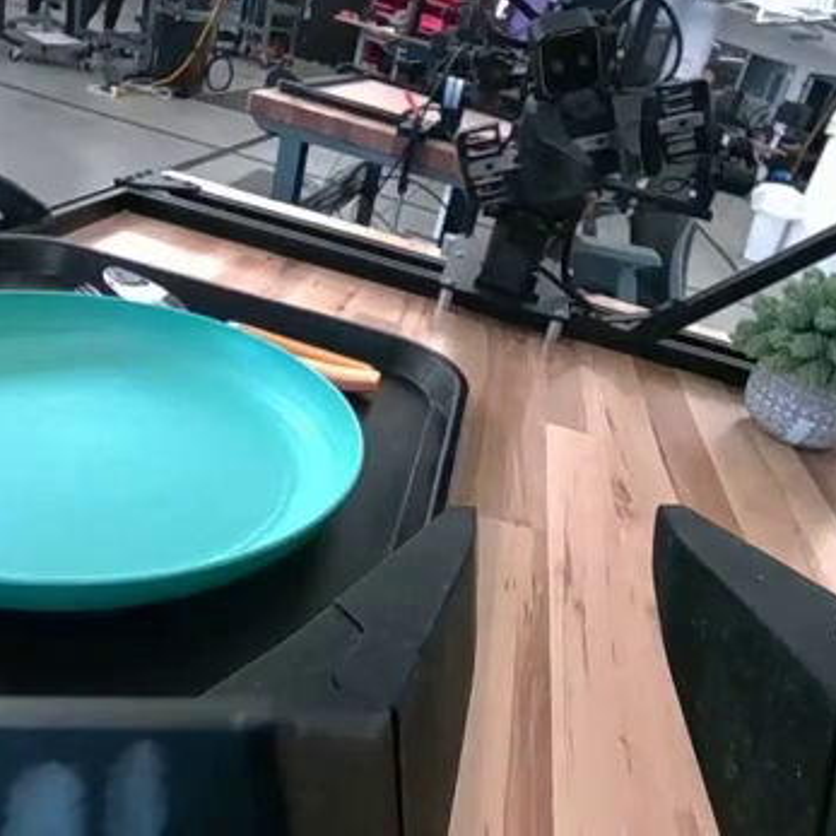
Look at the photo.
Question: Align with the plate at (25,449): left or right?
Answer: left

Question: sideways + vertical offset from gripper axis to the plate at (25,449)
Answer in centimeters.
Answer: left by 23.7 cm, down by 8.7 cm

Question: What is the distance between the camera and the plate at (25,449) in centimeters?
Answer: approx. 36.6 cm

